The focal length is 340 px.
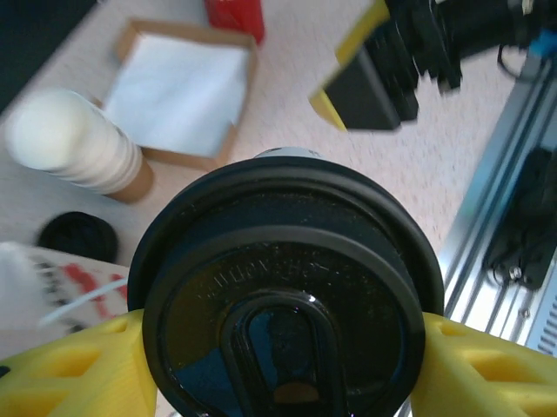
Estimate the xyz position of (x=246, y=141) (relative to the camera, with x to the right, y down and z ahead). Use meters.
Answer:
(-0.048, -0.102, 0.515)

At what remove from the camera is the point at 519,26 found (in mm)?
193

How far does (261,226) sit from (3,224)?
0.590 metres

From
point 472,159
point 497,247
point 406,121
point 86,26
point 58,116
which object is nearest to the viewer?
point 406,121

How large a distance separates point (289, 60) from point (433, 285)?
20.83 inches

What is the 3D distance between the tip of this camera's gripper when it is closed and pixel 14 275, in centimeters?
20.3

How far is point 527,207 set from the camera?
1.409 ft

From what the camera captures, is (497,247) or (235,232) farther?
(497,247)

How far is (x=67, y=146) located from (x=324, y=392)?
0.345 meters

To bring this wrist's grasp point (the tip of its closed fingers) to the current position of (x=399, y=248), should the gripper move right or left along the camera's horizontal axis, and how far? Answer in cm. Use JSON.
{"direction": "right", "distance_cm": 3.2}

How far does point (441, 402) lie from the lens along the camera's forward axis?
0.072m

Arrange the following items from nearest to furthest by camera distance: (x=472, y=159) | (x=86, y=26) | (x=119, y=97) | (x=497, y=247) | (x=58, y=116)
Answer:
(x=58, y=116) → (x=497, y=247) → (x=472, y=159) → (x=119, y=97) → (x=86, y=26)

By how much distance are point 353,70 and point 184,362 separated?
0.184m

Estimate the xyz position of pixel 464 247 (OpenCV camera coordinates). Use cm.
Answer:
(24.7, 5.2, 44.7)

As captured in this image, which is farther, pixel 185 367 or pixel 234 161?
pixel 234 161

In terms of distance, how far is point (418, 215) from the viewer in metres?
0.465

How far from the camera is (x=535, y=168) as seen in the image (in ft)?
1.509

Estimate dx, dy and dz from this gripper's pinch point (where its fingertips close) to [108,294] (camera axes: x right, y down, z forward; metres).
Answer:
(-0.143, 0.038, 0.188)

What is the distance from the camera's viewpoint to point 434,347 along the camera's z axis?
0.075 m

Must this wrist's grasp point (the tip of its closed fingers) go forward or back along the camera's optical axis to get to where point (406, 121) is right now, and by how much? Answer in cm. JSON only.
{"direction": "forward", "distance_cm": 13.2}

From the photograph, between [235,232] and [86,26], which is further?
[86,26]

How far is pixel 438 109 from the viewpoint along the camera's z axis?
50.9cm

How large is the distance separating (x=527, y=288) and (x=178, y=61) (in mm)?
589

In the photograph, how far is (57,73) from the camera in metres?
0.575

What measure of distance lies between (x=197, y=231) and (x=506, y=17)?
0.715ft

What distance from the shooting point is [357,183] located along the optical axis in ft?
0.286

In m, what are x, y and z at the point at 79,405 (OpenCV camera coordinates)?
(-0.034, 0.034, 0.057)
